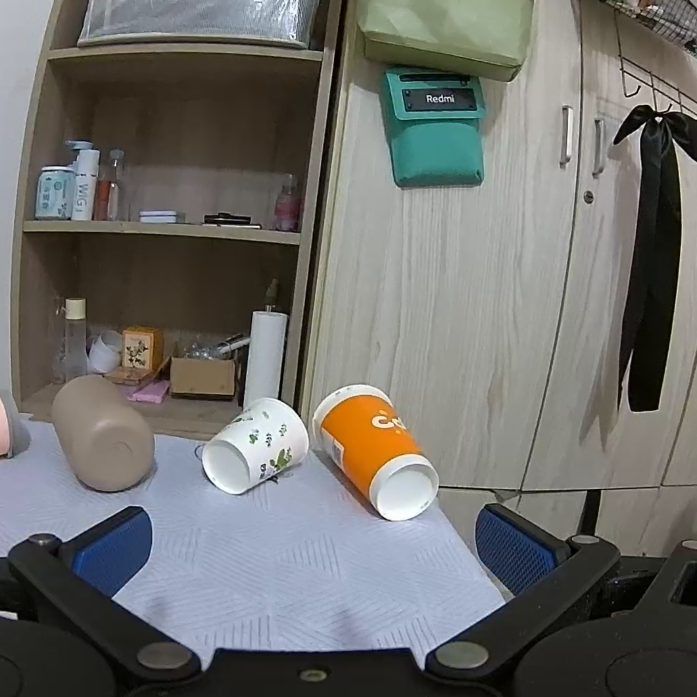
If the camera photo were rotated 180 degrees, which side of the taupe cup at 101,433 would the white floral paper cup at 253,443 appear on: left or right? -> Left.
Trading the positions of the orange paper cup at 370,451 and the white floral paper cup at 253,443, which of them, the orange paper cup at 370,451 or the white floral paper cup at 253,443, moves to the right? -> The white floral paper cup.
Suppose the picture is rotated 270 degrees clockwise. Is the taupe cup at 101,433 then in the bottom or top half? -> Bottom.
